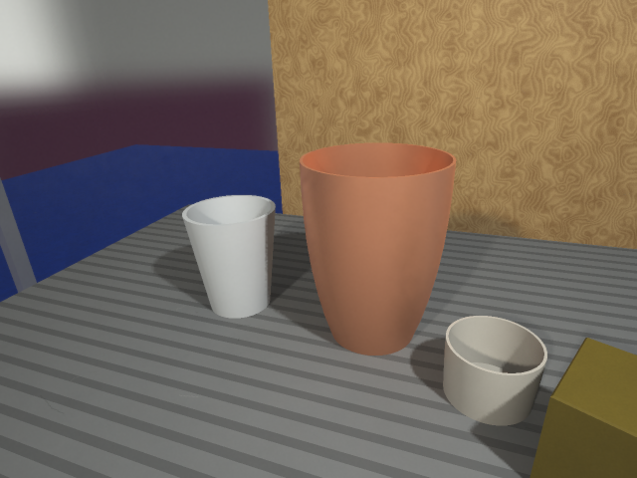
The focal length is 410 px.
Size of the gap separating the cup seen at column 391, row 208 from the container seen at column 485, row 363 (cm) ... 2.1 centimetres
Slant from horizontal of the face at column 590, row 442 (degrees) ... 90 deg
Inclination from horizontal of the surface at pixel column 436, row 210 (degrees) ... 88 deg
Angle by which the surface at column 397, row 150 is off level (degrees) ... 90 deg
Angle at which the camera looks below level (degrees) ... 24 deg
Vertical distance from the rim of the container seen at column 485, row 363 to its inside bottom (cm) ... 3.2 centimetres
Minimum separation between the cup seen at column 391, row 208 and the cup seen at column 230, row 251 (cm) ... 3.1 centimetres
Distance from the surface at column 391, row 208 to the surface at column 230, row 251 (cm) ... 12.2 centimetres
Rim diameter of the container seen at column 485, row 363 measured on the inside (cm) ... 4.7 centimetres
